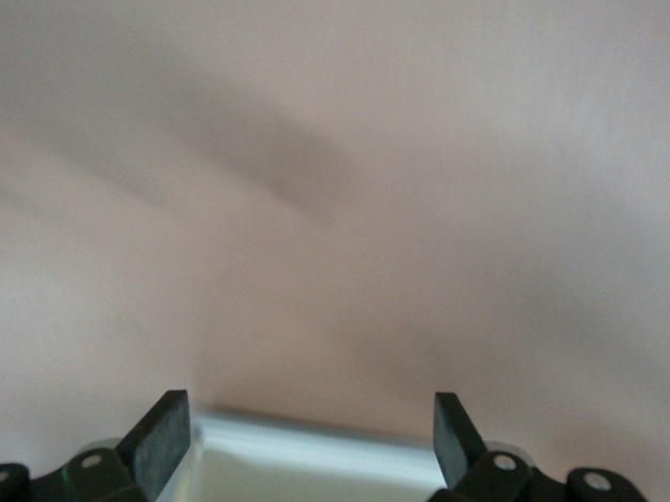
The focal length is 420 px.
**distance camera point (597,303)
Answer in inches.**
11.9 in.

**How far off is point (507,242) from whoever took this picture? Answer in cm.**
28.3 cm.

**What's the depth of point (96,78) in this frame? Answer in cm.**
25.2 cm.

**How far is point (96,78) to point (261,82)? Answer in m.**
0.102 m.

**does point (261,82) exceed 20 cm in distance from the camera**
Yes.

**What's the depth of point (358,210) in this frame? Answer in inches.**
11.0 in.

